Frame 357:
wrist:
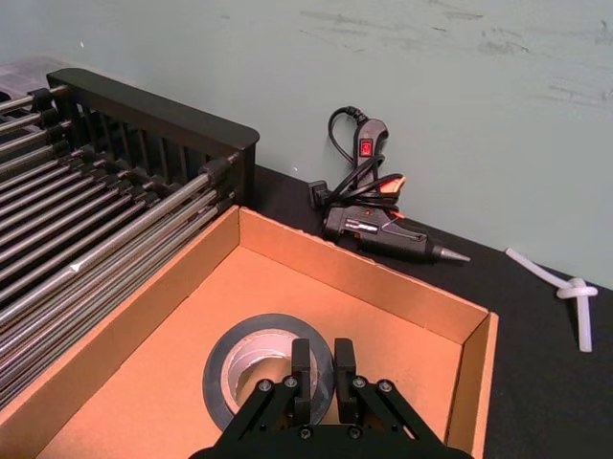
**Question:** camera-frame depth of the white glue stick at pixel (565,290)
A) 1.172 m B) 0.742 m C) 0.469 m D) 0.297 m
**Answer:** D) 0.297 m

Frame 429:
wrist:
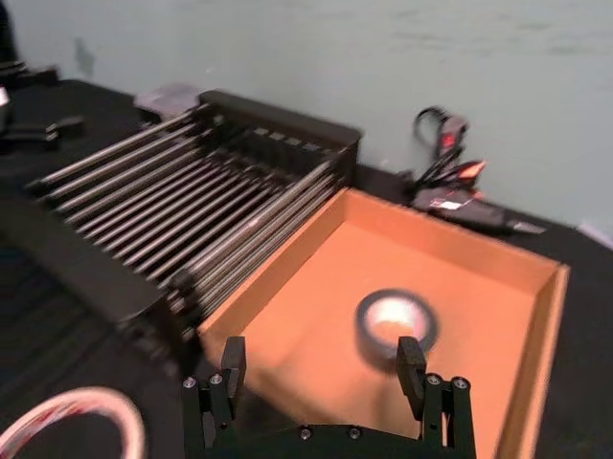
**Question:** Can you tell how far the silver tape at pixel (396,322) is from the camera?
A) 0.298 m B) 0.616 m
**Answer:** A) 0.298 m

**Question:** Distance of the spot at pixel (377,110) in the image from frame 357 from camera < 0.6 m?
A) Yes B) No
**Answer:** A) Yes

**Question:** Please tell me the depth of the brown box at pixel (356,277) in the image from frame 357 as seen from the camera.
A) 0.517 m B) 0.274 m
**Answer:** B) 0.274 m

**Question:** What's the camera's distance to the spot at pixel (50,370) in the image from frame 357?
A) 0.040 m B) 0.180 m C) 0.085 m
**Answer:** B) 0.180 m

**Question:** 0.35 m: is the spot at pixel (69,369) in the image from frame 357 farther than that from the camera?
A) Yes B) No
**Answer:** B) No

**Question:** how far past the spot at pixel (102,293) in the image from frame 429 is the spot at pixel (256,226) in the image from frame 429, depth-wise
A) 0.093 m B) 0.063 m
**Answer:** B) 0.063 m

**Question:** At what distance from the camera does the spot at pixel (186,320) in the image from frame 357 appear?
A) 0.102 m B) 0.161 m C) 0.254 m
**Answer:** C) 0.254 m

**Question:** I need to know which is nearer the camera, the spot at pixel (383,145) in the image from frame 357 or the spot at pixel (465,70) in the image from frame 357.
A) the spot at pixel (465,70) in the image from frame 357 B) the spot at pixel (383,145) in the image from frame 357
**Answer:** A) the spot at pixel (465,70) in the image from frame 357

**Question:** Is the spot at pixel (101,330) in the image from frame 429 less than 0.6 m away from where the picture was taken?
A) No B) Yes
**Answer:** B) Yes

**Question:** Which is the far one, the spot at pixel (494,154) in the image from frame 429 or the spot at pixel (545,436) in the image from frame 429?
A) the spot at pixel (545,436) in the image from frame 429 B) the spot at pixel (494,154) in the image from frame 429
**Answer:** B) the spot at pixel (494,154) in the image from frame 429

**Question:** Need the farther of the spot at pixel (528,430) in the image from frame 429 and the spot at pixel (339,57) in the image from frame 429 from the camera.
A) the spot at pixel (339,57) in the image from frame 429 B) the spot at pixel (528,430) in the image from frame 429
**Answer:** A) the spot at pixel (339,57) in the image from frame 429

